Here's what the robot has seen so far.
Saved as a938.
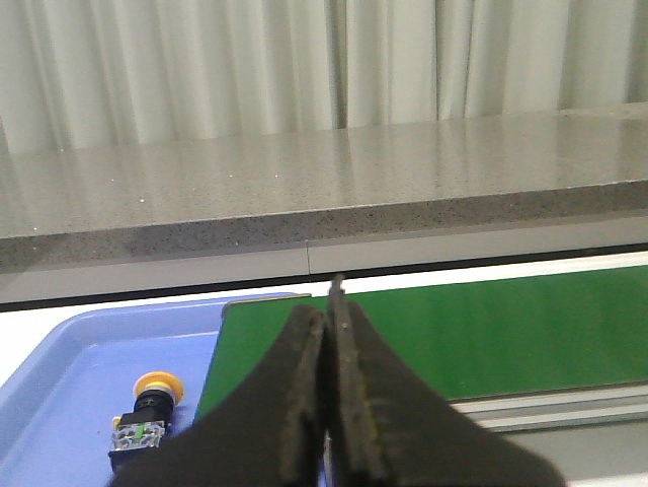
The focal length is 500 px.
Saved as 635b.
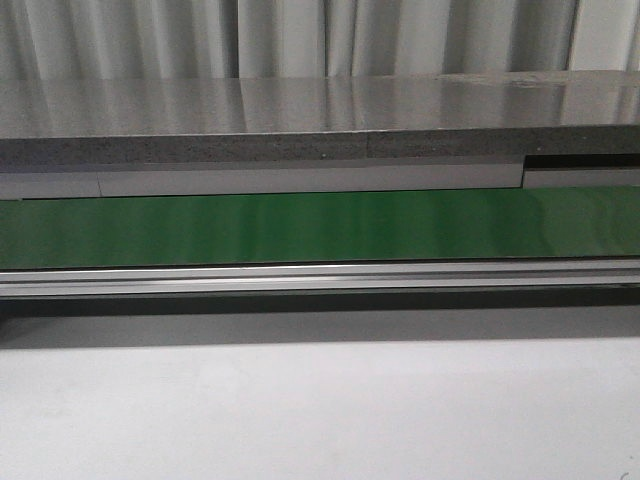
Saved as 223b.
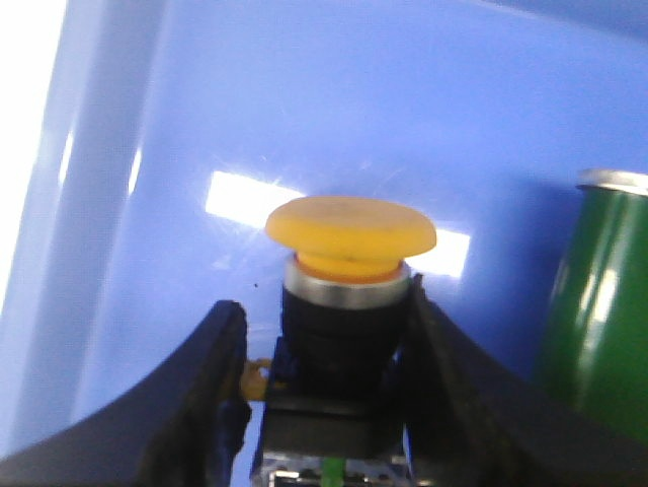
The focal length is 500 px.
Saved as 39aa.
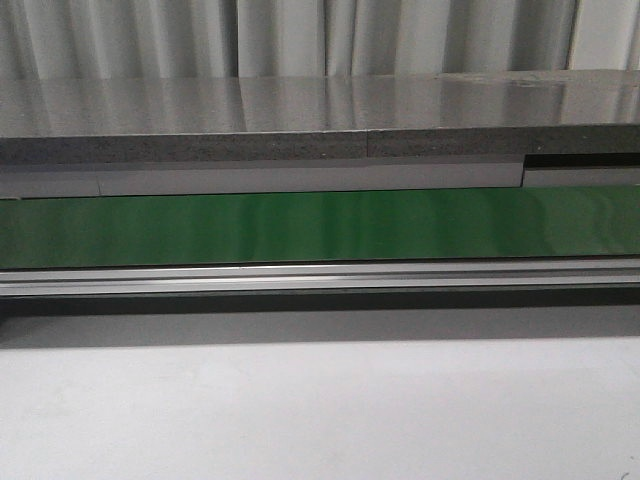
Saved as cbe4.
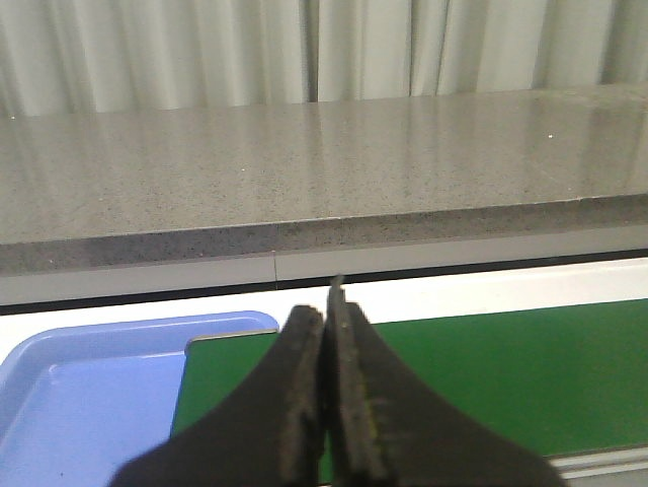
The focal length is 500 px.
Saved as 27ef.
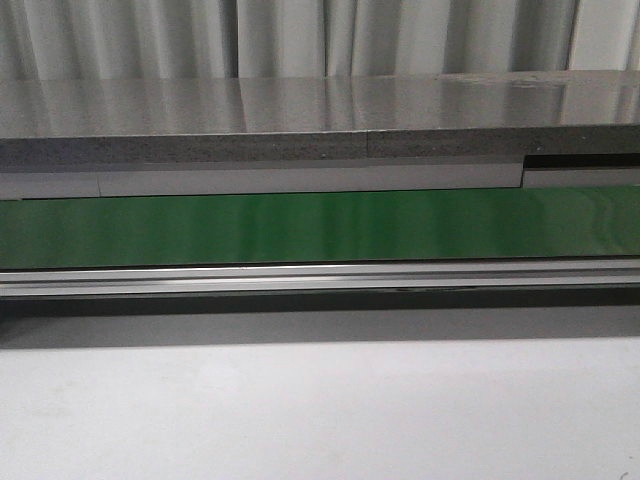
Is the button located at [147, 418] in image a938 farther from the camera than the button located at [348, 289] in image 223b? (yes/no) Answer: yes
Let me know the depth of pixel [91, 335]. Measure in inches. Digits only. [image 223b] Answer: 8.2
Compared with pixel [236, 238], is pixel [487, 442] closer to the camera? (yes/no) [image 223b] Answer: yes
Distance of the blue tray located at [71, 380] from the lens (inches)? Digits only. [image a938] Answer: 18.3
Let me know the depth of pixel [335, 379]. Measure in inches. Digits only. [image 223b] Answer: 4.4
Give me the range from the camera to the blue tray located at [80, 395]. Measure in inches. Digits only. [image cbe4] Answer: 18.5
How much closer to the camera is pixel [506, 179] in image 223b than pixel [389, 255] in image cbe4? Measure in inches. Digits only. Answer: 16.5
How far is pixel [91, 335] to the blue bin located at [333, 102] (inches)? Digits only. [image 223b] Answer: 5.5
